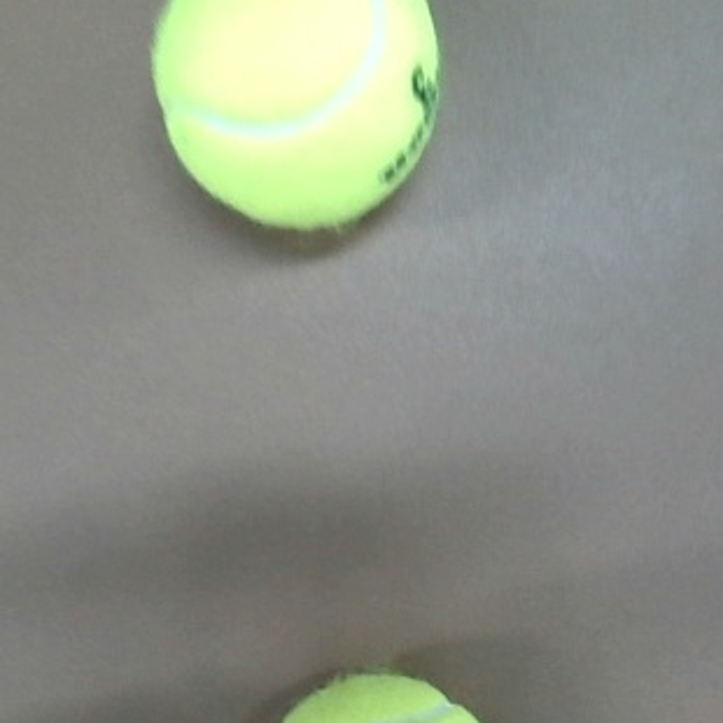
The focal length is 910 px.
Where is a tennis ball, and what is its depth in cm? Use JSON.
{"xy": [295, 47], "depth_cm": 18.8}
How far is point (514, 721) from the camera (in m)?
0.264
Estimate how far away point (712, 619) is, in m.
0.257
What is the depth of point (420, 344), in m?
0.251
